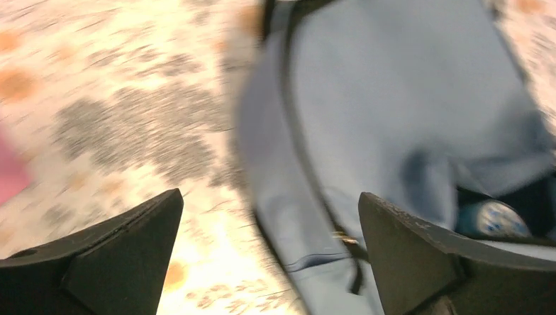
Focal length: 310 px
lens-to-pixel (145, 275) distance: 10.7 cm.
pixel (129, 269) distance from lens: 9.5 cm.
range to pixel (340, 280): 27.0 cm.
